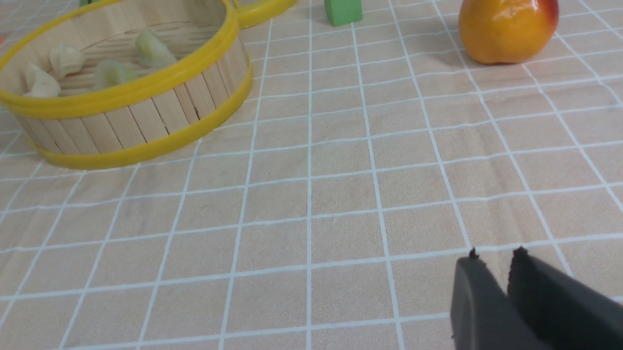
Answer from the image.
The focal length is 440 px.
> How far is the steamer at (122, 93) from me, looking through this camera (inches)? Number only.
13.9
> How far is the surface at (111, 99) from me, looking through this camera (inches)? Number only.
13.8
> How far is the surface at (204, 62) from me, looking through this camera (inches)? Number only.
14.8
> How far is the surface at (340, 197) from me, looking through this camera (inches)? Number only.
12.6
